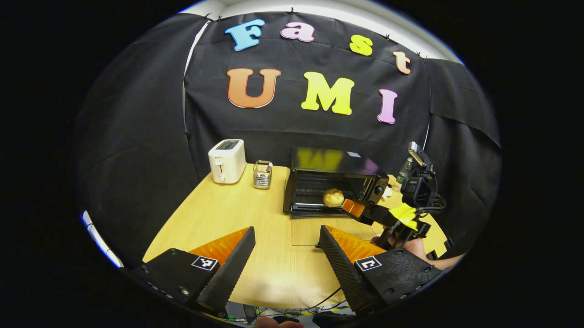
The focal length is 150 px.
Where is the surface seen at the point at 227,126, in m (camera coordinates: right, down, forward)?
(-0.362, -0.265, 0.742)

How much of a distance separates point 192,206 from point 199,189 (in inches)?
4.44

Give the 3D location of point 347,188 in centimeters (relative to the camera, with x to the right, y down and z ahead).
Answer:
(21.4, 9.1, 52.1)

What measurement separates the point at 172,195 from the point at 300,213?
0.802 m

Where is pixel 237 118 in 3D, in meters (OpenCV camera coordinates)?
(-0.297, -0.313, 0.735)

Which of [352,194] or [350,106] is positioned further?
[350,106]

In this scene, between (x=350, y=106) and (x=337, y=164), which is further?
(x=350, y=106)

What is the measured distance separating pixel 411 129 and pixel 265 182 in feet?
3.640

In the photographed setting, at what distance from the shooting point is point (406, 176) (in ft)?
1.792

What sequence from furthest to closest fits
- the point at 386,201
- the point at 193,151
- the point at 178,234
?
the point at 193,151
the point at 386,201
the point at 178,234

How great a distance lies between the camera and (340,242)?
0.104 m

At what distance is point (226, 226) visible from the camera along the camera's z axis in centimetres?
36.1

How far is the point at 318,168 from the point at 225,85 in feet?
2.395

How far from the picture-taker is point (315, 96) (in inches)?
29.18

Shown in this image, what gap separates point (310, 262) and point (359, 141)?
0.823m

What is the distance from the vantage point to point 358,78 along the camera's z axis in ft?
2.223

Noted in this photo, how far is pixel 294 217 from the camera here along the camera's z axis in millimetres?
429

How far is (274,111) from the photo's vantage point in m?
0.750

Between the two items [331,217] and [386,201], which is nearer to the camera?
[331,217]

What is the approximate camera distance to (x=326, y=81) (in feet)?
2.298

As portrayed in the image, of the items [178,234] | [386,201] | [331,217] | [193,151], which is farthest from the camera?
[193,151]

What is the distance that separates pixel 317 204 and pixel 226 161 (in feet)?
1.215

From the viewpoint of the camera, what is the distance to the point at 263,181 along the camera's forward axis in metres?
0.551
